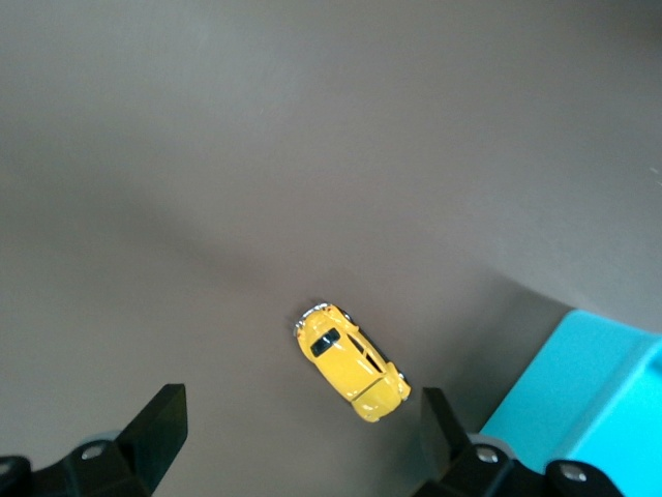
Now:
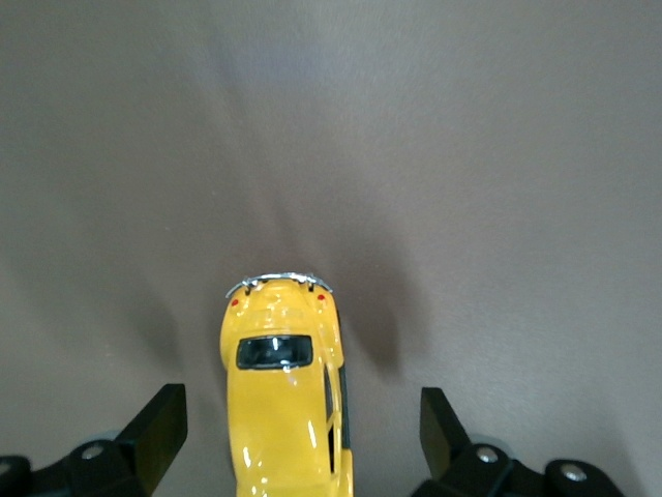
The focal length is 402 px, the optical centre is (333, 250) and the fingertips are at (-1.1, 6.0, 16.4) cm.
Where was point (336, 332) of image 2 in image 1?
[345, 319]
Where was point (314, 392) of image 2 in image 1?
[350, 347]
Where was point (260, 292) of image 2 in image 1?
[306, 324]
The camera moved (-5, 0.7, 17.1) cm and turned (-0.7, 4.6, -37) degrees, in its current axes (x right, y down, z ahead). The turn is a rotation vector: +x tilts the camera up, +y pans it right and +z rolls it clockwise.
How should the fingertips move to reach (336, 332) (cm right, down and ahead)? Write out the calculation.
Same point in image 1: (345, 319)
Lens distortion: small
Corrected for the turn = (345, 319) rotated by (0.7, -4.6, 37) degrees = (272, 298)
Shift in x = 272 - 336 = -64 px
Pixels from centre = 272 - 333 = -61 px
Depth = (focal length · move right - pixels from centre · move ahead) / shift = (402 · (-5) - (-61) · 17.1) / (-64) = (-2010 - (-1043.1)) / (-64) = -966.9 / (-64) = 15.1 cm
Right of the camera = (x - centre x) · depth / focal length = (336 - 333) · 15.1 / 402 = 0.1 cm
Down from the camera = (y - centre y) · depth / focal length = (332 - 250) · 15.1 / 402 = 3.1 cm
From the fingertips = (right, down, depth) - fingertips = (0.1, 3.1, 15.1) - (-1.1, 6.0, 16.4) = (1.2, -2.9, -1.3) cm
Between the fingers? no
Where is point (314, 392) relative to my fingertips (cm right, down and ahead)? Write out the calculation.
Same point in image 1: (350, 347)
Lens distortion: small
Corrected for the turn = (350, 347) rotated by (0.7, -4.6, 37) degrees = (259, 323)
Shift in y = 323 - 392 = -69 px
Pixels from centre = 323 - 250 = 73 px
Depth = (focal length · move down - pixels from centre · move ahead) / shift = (402 · 0.7 - 73 · 17.1) / (-69) = (281.4 - 1248.3) / (-69) = -966.9 / (-69) = 14.0 cm
Right of the camera = (x - centre x) · depth / focal length = (314 - 333) · 14.0 / 402 = -0.7 cm
Down from the camera = (y - centre y) · depth / focal length = (392 - 250) · 14.0 / 402 = 4.9 cm
From the fingertips = (right, down, depth) - fingertips = (-0.7, 4.9, 14.0) - (-1.1, 6.0, 16.4) = (0.4, -1.1, -2.4) cm
Between the fingers? maybe
